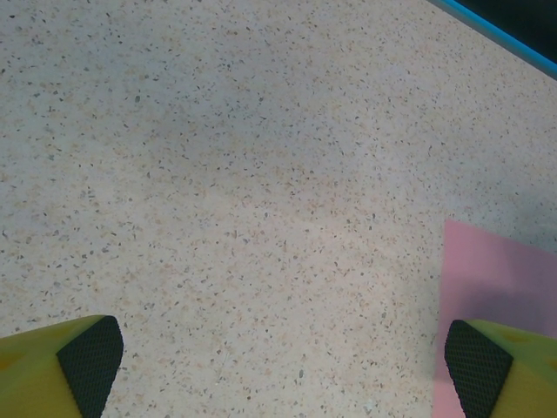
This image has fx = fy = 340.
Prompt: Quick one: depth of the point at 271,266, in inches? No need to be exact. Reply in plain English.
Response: The point at 271,266 sits 10 in from the camera.

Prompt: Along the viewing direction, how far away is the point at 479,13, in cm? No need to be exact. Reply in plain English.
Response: Seen from the camera, the point at 479,13 lies at a depth of 42 cm.

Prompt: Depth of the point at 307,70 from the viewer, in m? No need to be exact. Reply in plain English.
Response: The point at 307,70 has a depth from the camera of 0.30 m.

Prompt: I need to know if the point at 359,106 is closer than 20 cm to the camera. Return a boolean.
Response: False

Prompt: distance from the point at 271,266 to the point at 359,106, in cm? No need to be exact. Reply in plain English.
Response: Taking depth into account, the point at 271,266 and the point at 359,106 are 17 cm apart.

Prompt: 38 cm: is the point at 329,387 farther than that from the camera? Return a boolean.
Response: False

